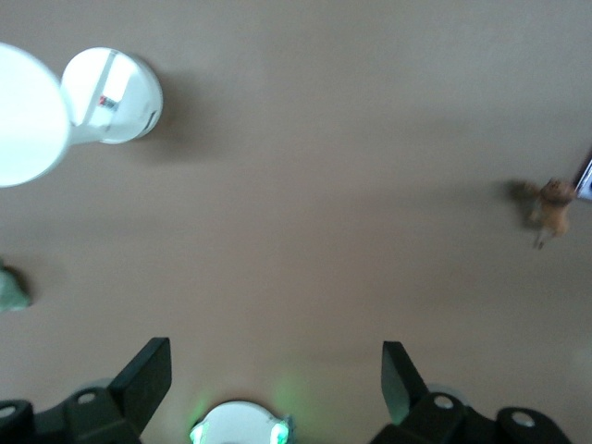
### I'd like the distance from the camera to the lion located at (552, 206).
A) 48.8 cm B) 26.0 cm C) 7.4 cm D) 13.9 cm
A

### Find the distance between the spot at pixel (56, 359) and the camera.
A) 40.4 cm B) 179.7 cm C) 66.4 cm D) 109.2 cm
C

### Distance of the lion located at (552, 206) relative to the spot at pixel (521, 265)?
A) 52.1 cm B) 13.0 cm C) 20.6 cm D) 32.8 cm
B

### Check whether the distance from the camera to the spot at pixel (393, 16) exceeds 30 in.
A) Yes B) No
B

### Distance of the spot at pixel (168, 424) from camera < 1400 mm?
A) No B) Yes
B

